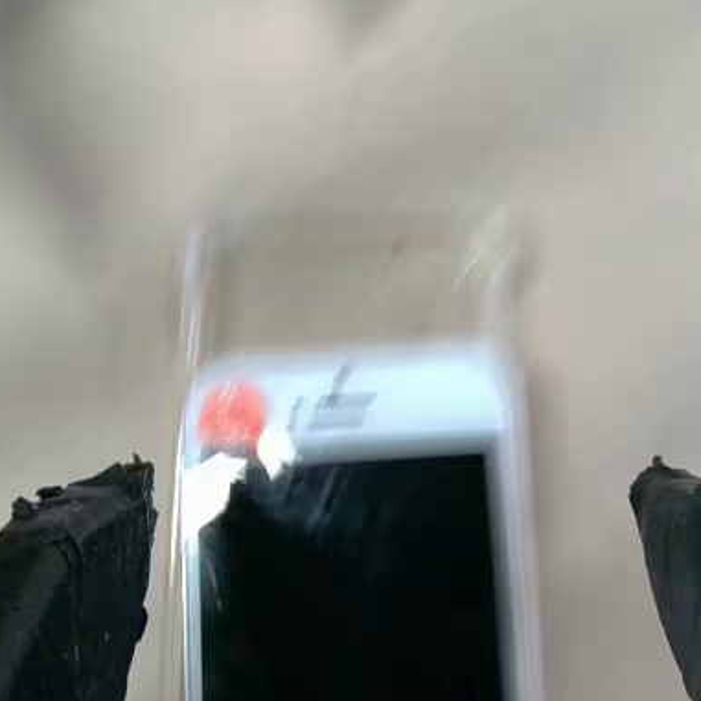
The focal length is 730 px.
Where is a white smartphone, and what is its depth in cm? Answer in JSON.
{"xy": [335, 558], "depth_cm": 10.9}
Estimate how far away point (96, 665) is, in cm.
7.8
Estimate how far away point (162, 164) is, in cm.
14.0
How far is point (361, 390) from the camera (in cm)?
11.6
